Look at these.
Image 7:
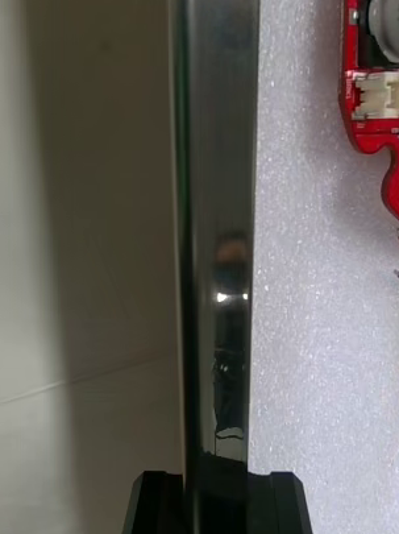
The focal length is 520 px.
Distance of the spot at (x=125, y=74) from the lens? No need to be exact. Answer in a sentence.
The spot at (x=125, y=74) has a depth from the camera of 10 centimetres.
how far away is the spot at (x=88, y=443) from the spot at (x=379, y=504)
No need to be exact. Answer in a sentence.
The distance from the spot at (x=379, y=504) to the spot at (x=88, y=443) is 14 centimetres.
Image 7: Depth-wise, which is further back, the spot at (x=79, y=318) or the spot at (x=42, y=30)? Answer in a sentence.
Out of the spot at (x=79, y=318) and the spot at (x=42, y=30), the one further from the camera is the spot at (x=79, y=318).
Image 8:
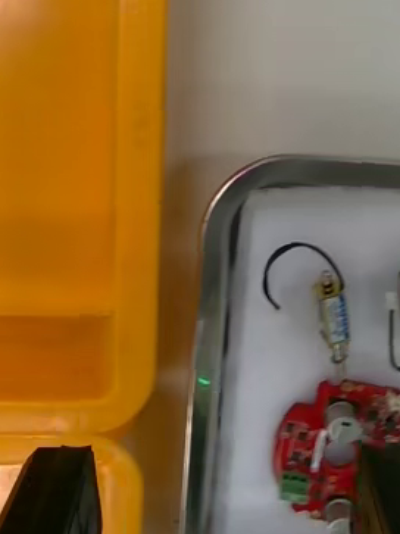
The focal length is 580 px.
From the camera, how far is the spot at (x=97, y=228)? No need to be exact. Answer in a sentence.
The distance from the camera to the spot at (x=97, y=228) comes out to 29 centimetres.
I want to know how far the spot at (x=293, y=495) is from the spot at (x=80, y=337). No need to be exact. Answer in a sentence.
The segment joining the spot at (x=293, y=495) and the spot at (x=80, y=337) has a length of 15 centimetres.
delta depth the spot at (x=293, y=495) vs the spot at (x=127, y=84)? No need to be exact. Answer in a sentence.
With the spot at (x=127, y=84) set to zero depth, the spot at (x=293, y=495) sits at 13 centimetres.
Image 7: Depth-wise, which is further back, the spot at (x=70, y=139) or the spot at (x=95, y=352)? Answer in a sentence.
Between the spot at (x=70, y=139) and the spot at (x=95, y=352), the more distant from the lens is the spot at (x=95, y=352).
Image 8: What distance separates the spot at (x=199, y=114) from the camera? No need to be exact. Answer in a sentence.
In camera coordinates, the spot at (x=199, y=114) has a depth of 27 centimetres.
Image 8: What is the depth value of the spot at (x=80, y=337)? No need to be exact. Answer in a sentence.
The distance from the camera to the spot at (x=80, y=337) is 29 centimetres.
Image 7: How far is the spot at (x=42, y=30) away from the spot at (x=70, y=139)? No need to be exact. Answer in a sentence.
The segment joining the spot at (x=42, y=30) and the spot at (x=70, y=139) has a length of 2 centimetres.
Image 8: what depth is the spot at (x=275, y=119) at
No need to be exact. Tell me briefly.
The camera depth at the spot at (x=275, y=119) is 27 centimetres.
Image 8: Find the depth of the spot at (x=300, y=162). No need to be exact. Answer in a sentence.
The camera sees the spot at (x=300, y=162) at a depth of 25 centimetres.
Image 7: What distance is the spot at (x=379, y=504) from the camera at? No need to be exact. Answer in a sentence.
Relative to the camera, the spot at (x=379, y=504) sits at a depth of 21 centimetres.
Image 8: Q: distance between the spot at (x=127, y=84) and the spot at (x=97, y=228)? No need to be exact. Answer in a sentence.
The distance of the spot at (x=127, y=84) from the spot at (x=97, y=228) is about 10 centimetres.
